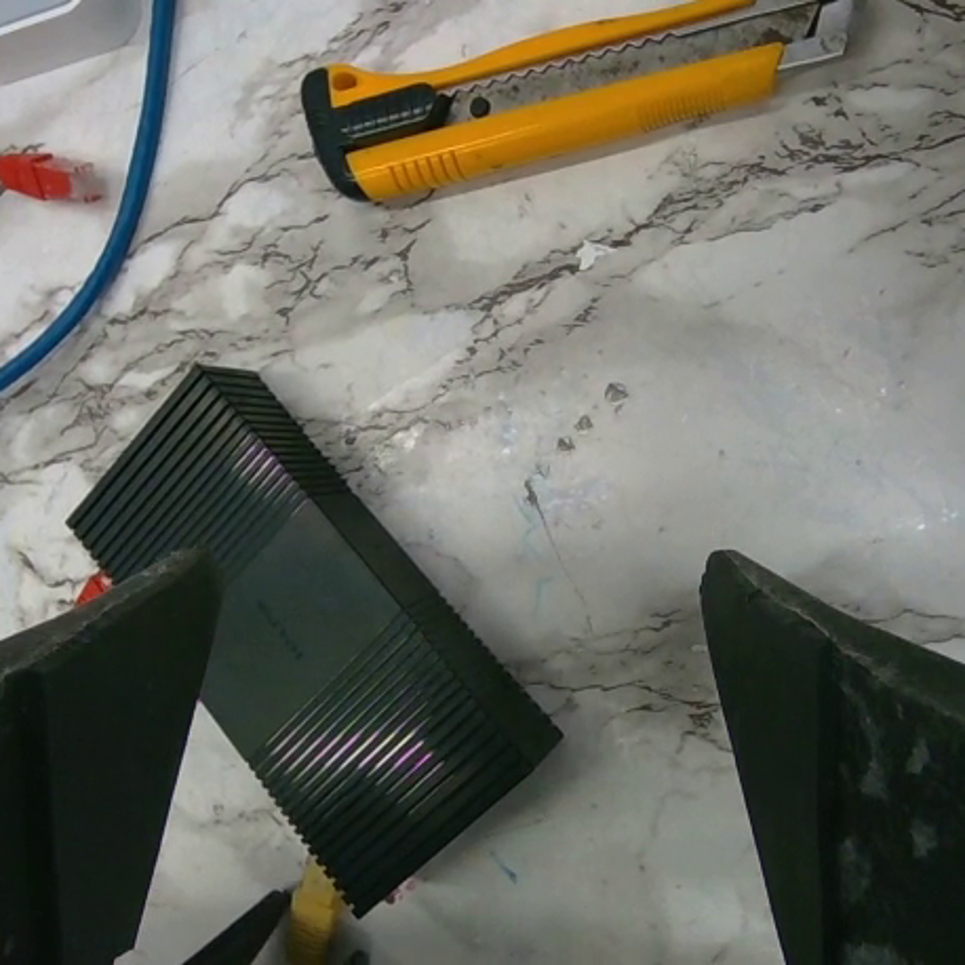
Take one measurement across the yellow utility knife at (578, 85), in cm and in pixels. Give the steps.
Actual span: about 13.8 cm
Endpoints: (315, 142), (853, 26)
Span in pixels = sqrt((853 - 315)^2 + (142 - 26)^2) = 550 px
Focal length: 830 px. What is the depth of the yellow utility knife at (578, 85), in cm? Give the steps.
Distance from the camera = focal length * actual span / span in pixels = 830 * 13.8 / 550 = 20.8 cm
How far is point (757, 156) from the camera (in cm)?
20.6
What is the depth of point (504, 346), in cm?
22.7
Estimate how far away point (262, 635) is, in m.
0.221
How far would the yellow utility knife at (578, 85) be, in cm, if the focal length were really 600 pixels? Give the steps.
Distance from the camera = focal length * actual span / span in pixels = 600 * 13.8 / 550 = 15.1 cm
